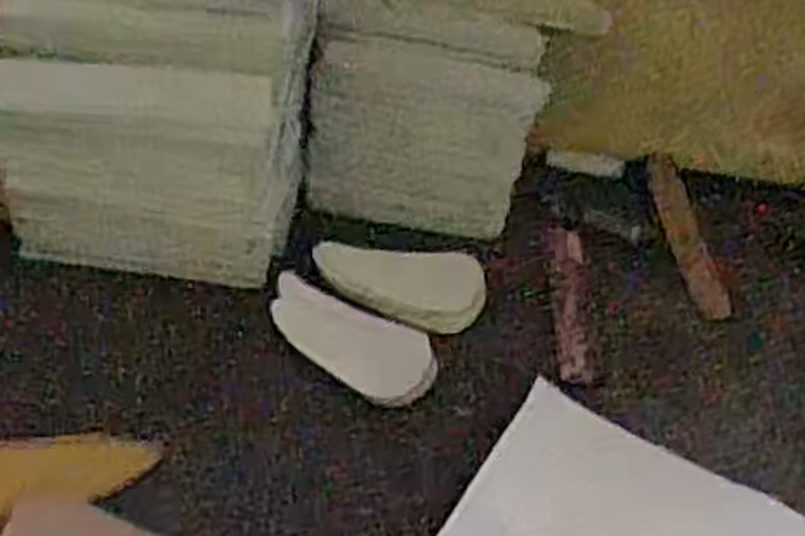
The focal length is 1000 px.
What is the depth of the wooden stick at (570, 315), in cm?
43.5
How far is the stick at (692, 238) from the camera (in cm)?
45.7
